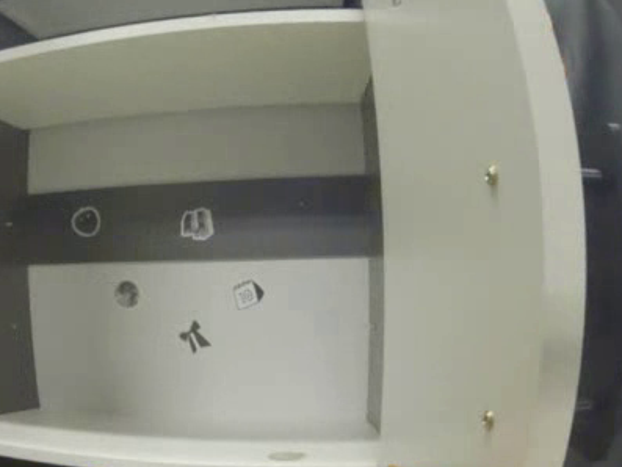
- At what distance from the camera does the surface at 3,44 appear? Give it in cm. Answer in JSON.
- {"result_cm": 56.7}
- What's the camera-distance offset of the surface at 279,221 beyond the surface at 459,254? Give it in cm. Answer in JSON.
- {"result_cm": 48.2}
- When you look at this picture and think about how far things are from the camera, which would you say is nearer, the surface at 539,33 or the surface at 43,135? Answer in JSON.
- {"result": "surface at 539,33"}
- What is the depth value of the surface at 506,154? Give it in cm. Answer in JSON.
- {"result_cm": 15.5}
- Looking at this photo, what's the depth of the surface at 36,431? Give it in cm. Answer in JSON.
- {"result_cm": 46.9}
- Report the point-to-point distance between the surface at 539,33 and the surface at 43,135. Give it in cm. Answer in JSON.
- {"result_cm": 74.0}
